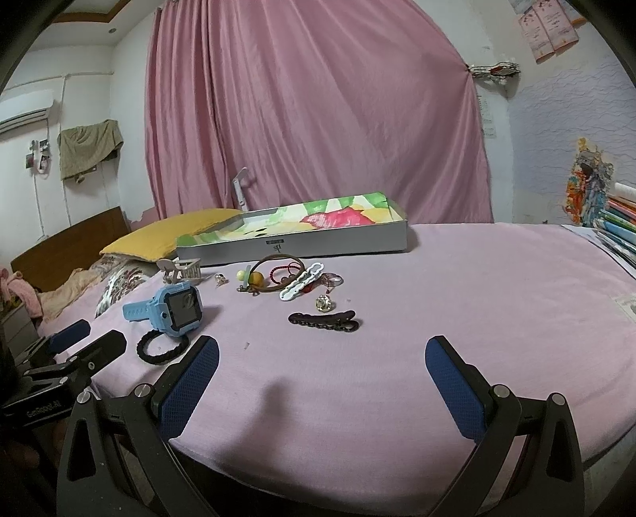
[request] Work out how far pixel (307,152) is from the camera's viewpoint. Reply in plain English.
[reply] It's about 131.7 centimeters away.
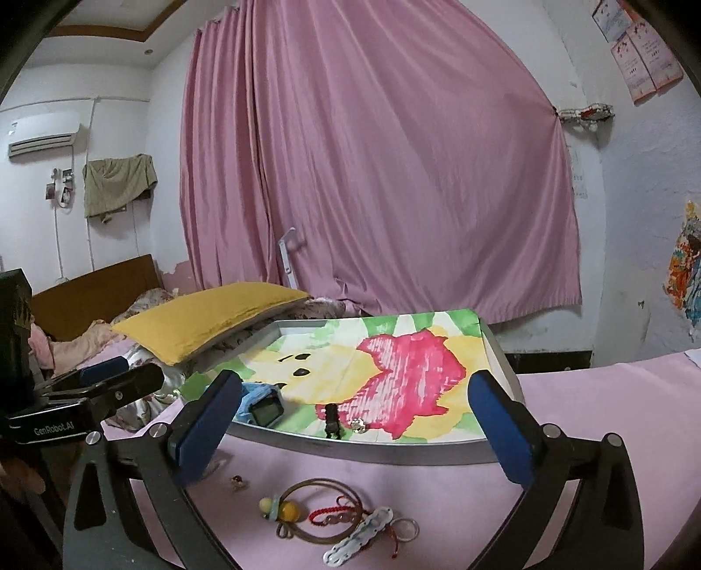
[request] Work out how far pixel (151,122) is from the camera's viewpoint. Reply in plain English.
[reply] It's about 166.2 centimeters away.
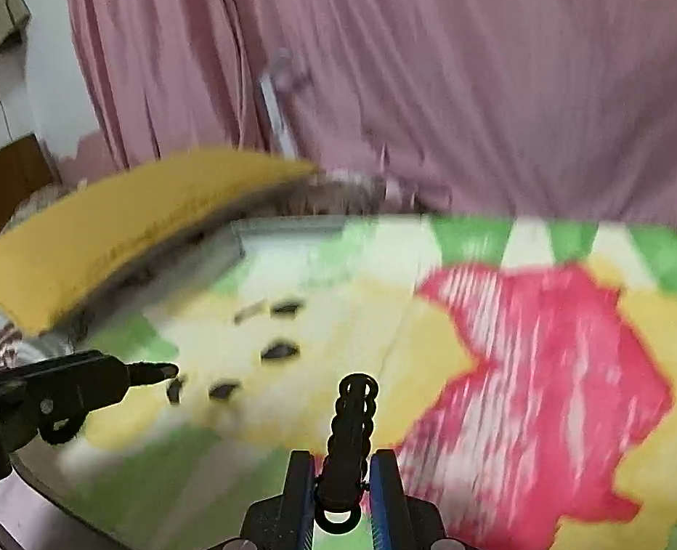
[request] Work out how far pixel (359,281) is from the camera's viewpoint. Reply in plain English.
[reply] It's about 29.7 centimeters away.
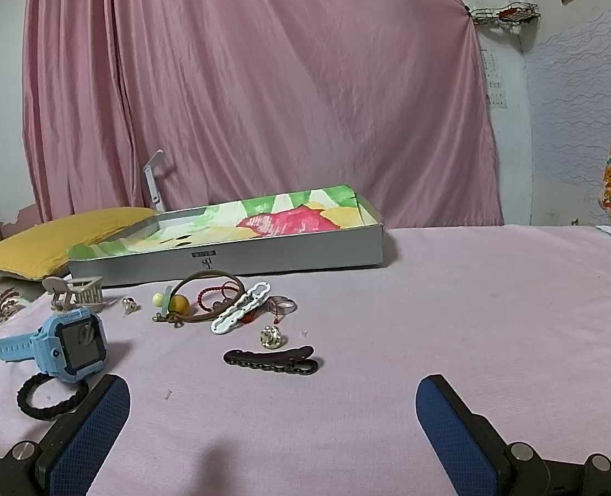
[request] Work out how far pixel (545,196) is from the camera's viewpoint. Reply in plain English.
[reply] It's about 117.5 centimeters away.
